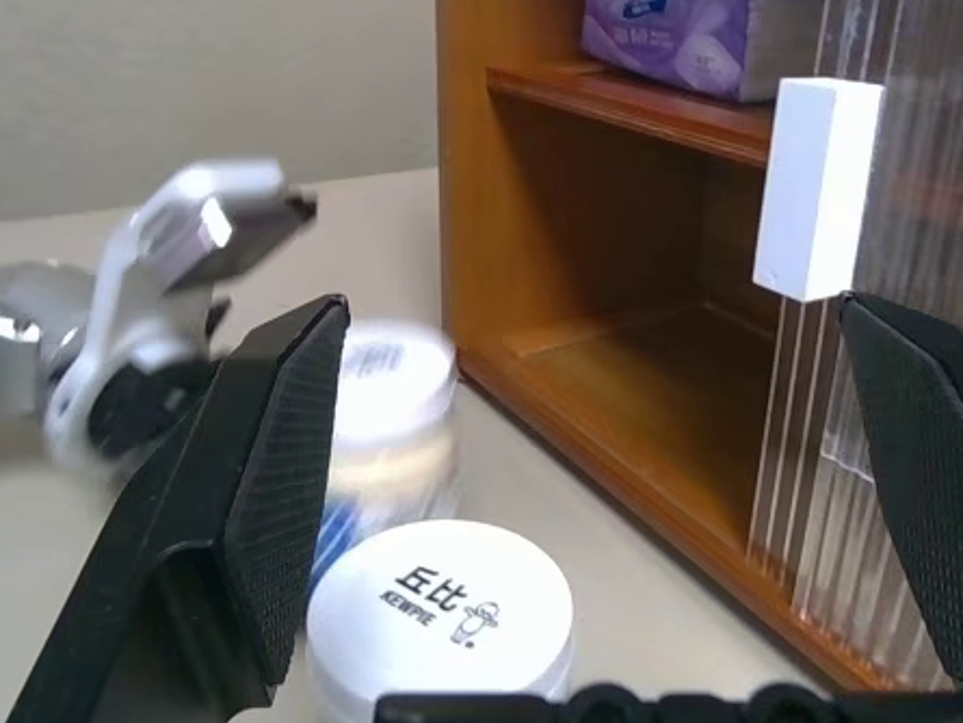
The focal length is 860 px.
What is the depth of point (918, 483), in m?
0.087
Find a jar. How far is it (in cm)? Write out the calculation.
Position in the image: (442, 605)
Edges: (313, 688), (561, 574)
Span in pixels = √((561 − 313)² + (688 − 574)²) = 273 px
True span ≈ 6.0 cm
Depth = focal length × true span ÷ span in pixels = 860 × 6.0 ÷ 273 = 18.9 cm
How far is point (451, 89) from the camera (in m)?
0.398
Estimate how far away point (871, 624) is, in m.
0.260
